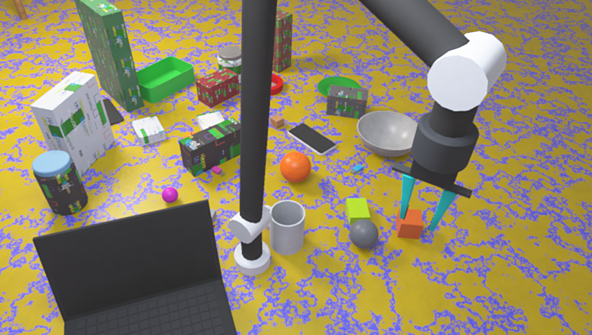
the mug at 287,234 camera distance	93.8 centimetres
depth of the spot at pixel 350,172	119.7 centimetres
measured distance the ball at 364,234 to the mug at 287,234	17.2 centimetres
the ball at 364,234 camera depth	96.5 centimetres
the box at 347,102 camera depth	135.6 centimetres
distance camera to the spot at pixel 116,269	83.3 centimetres
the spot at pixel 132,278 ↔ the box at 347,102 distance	81.4 centimetres
